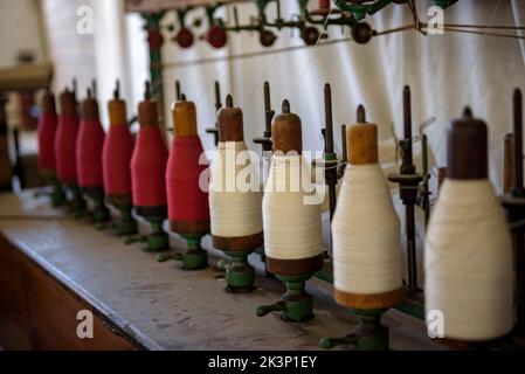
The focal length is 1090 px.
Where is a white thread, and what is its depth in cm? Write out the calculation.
Location: (469, 262)
Opposite edges: (463, 180), (475, 340)
Apparent size = sqrt((475 - 463)**2 + (340 - 180)**2) = 160 px
Actual size ~ 17.6 cm
Depth = focal length * actual size / apparent size = 1090 * 17.6 / 160 = 119.9 cm
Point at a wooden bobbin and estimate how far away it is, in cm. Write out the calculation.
Location: (364, 156)
Opposite edges: (361, 123), (368, 307)
Apparent size = sqrt((368 - 361)**2 + (307 - 123)**2) = 184 px
Actual size ~ 22.0 cm
Depth = focal length * actual size / apparent size = 1090 * 22.0 / 184 = 130.3 cm
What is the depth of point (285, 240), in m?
1.421
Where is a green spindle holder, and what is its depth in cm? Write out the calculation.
Location: (364, 333)
Opposite edges: (323, 347), (385, 326)
Apparent size = sqrt((385 - 323)**2 + (347 - 326)**2) = 65 px
Actual size ~ 8.0 cm
Depth = focal length * actual size / apparent size = 1090 * 8.0 / 65 = 134.2 cm
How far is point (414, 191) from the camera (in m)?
1.408
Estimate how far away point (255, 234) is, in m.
1.571
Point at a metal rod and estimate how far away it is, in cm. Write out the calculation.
Location: (518, 140)
Opposite edges: (517, 89), (518, 189)
Apparent size = sqrt((518 - 517)**2 + (189 - 89)**2) = 100 px
Actual size ~ 11.4 cm
Depth = focal length * actual size / apparent size = 1090 * 11.4 / 100 = 124.3 cm
